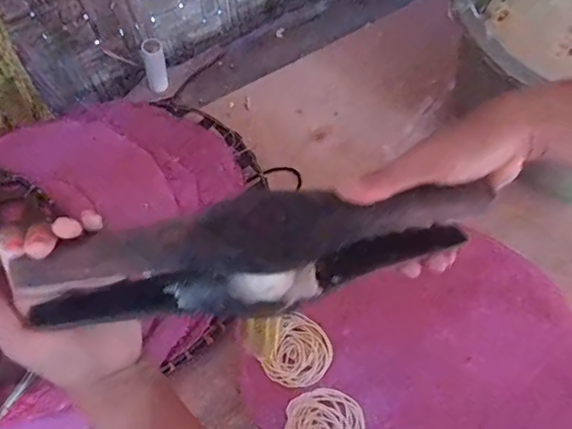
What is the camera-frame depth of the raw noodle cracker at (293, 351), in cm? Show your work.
Opposite edges: (313, 320), (283, 386)
Physical span across the view ≈ 7.3 cm
Span in pixels = √((313 − 283)² + (386 − 320)²) = 72 px
Focal length ≈ 480 px
Depth = focal length × physical span ÷ span in pixels = 480 × 7.3 ÷ 72 = 48.7 cm
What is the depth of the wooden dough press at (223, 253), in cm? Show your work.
Opposite edges: (25, 319), (489, 188)
Physical span across the view ≈ 32.7 cm
Span in pixels = √((489 − 25)² + (319 − 188)²) = 482 px
Depth = focal length × physical span ÷ span in pixels = 480 × 32.7 ÷ 482 = 32.6 cm
